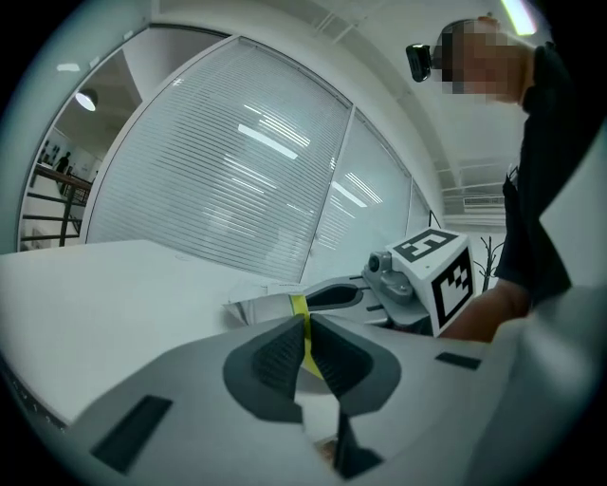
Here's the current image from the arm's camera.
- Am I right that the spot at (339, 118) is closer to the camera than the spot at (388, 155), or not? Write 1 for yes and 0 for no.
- 1
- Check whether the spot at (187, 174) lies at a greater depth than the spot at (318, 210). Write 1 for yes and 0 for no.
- 0
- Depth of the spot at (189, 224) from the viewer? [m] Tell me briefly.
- 0.488 m from the camera.
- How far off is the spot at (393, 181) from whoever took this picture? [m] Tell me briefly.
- Approximately 1.171 m.
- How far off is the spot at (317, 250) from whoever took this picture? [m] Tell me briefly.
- That's 0.790 m.
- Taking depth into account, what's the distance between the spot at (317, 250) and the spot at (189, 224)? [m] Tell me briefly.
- About 0.628 m.
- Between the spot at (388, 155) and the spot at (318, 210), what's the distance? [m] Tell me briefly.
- Roughly 1.056 m.
